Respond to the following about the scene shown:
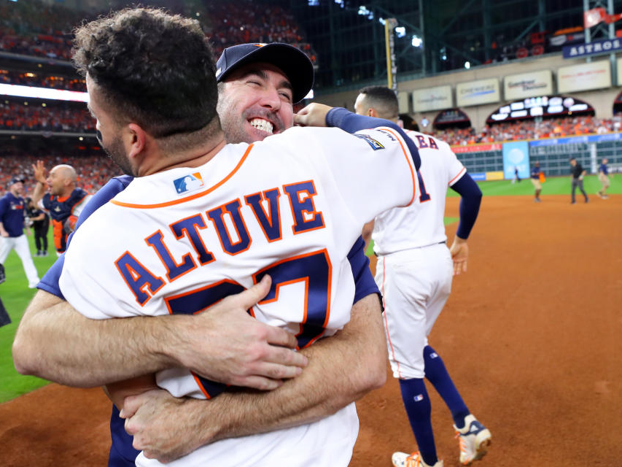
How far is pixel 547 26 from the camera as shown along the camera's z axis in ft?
139

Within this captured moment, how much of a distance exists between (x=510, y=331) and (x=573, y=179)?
14868 mm

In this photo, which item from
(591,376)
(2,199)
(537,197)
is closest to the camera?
(591,376)

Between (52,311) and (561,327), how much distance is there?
609 cm

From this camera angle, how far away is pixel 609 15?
109ft

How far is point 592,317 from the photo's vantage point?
607 centimetres

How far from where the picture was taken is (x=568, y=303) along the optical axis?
667cm

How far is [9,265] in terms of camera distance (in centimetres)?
1205

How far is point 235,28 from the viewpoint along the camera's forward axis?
44175 millimetres

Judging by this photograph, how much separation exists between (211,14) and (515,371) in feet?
151

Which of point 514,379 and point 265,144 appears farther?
point 514,379

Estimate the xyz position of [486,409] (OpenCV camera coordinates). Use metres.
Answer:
(1.57, 1.58, 4.05)

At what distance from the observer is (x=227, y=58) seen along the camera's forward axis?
186 centimetres

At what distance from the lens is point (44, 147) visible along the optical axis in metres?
38.4

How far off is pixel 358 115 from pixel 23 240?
1018cm

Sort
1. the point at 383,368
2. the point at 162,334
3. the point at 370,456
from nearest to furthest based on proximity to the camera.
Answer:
the point at 162,334, the point at 383,368, the point at 370,456

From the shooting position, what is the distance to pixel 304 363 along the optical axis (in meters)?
1.24

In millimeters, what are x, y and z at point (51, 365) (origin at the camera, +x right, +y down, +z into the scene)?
(-669, 339, 1172)

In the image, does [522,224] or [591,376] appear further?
[522,224]

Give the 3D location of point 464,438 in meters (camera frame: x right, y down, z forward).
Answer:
(1.15, 1.53, 3.36)

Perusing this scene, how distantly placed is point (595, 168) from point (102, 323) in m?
34.3

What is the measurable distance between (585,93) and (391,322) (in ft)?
132

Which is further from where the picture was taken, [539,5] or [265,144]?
[539,5]
